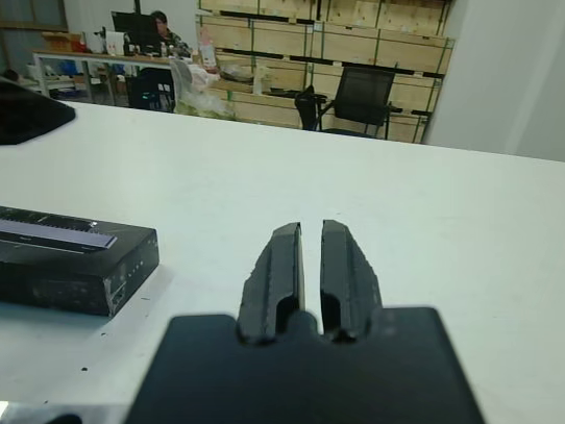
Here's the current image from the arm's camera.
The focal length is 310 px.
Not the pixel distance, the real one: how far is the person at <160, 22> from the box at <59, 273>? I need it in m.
4.024 meters.
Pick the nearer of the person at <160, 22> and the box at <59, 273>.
The box.
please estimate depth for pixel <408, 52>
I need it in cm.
251.4 centimeters.
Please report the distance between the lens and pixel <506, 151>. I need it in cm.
235.6 centimeters.
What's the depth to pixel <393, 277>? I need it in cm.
20.9 centimeters.
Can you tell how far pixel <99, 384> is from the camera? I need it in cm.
13.0 centimeters.
